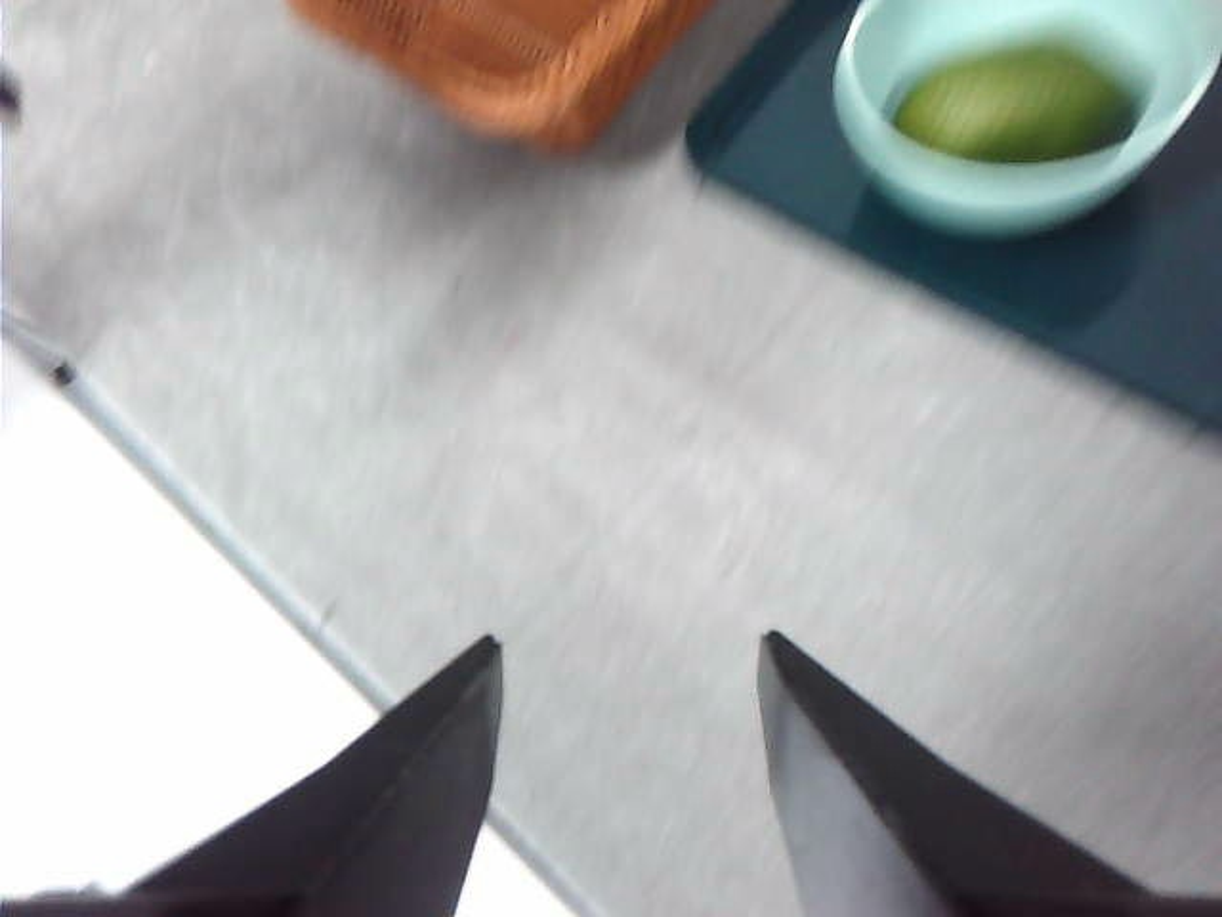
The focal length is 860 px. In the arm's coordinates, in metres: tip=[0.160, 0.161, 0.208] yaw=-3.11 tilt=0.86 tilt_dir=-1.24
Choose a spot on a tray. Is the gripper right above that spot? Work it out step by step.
Tray: at (1117, 291)
Where the gripper would land: (806, 777)
Gap right in the picture ~ 0.125 m
Gap up in the picture ~ 0.163 m
Picture right, in the arm's axes = (cos(yaw), sin(yaw)) = (cos(-3.11), sin(-3.11)) = (-1.000, -0.032)
Picture up, in the arm's axes = (-sin(yaw), cos(yaw)) = (0.032, -1.000)
Move = gap right * picture right + gap up * picture up = 0.125 * (-1.000, -0.032) + 0.163 * (0.032, -1.000) = (-0.120, -0.167) m
Goal = tip + move = (0.160, 0.161) + (-0.120, -0.167) = (0.040, -0.006) m
Length of the move = sqrt((-0.120)**2 + (-0.167)**2) = 0.206 m
Lined up (within 0.02 m)? 0.206 >= 0.02, so no
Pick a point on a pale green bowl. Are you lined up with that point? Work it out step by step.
Pale green bowl: at (1159, 46)
Where the gripper would land: (806, 777)
Gap right in the picture ~ 0.147 m
Gap up in the picture ~ 0.233 m
Picture right, in the arm's axes = (cos(yaw), sin(yaw)) = (cos(-3.11), sin(-3.11)) = (-1.000, -0.032)
Picture up, in the arm's axes = (-sin(yaw), cos(yaw)) = (0.032, -1.000)
Move = gap right * picture right + gap up * picture up = 0.147 * (-1.000, -0.032) + 0.233 * (0.032, -1.000) = (-0.140, -0.238) m
Goal = tip + move = (0.160, 0.161) + (-0.140, -0.238) = (0.020, -0.077) m
Length of the move = sqrt((-0.140)**2 + (-0.238)**2) = 0.276 m
Lined up (within 0.02 m)? 0.276 >= 0.02, so no
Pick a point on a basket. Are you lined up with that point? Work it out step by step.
Basket: at (545, 96)
Where the gripper would land: (806, 777)
Gap right in the picture ~ -0.074 m
Gap up in the picture ~ 0.254 m
Picture right, in the arm's axes = (cos(yaw), sin(yaw)) = (cos(-3.11), sin(-3.11)) = (-1.000, -0.032)
Picture up, in the arm's axes = (-sin(yaw), cos(yaw)) = (0.032, -1.000)
Move = gap right * picture right + gap up * picture up = -0.074 * (-1.000, -0.032) + 0.254 * (0.032, -1.000) = (0.082, -0.252) m
Goal = tip + move = (0.160, 0.161) + (0.082, -0.252) = (0.242, -0.091) m
Length of the move = sqrt(0.082**2 + (-0.252)**2) = 0.265 m
Lined up (within 0.02 m)? 0.265 >= 0.02, so no
